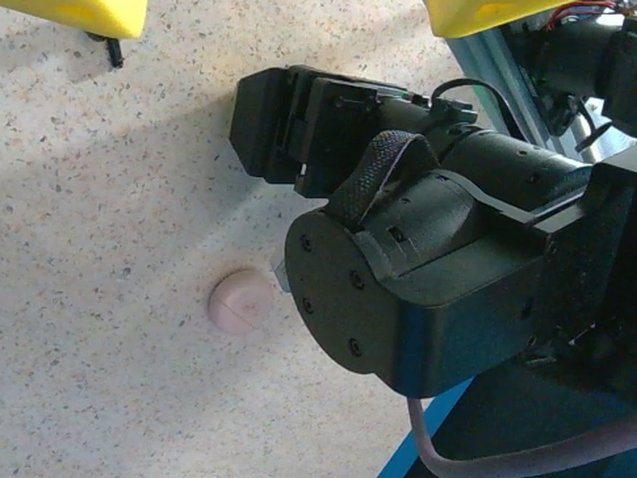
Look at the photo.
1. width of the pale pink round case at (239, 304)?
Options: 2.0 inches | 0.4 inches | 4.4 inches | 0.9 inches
2.0 inches
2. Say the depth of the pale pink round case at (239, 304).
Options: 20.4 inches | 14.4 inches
14.4 inches
